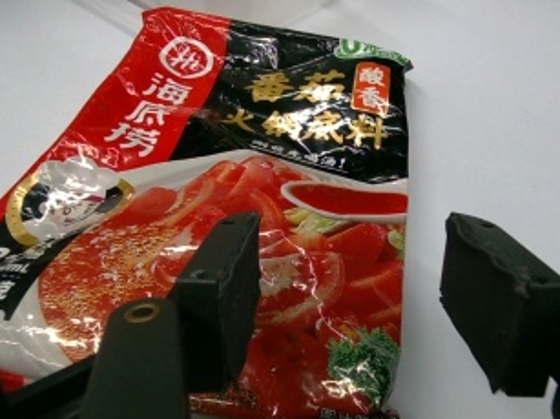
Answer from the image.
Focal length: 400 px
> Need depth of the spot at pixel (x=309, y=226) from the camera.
12.9 centimetres
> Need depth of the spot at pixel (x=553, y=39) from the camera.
28.3 centimetres
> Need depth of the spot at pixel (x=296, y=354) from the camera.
10.5 centimetres
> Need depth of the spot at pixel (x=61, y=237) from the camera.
12.7 centimetres
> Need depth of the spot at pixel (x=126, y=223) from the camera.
12.9 centimetres
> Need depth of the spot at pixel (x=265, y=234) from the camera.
12.5 centimetres
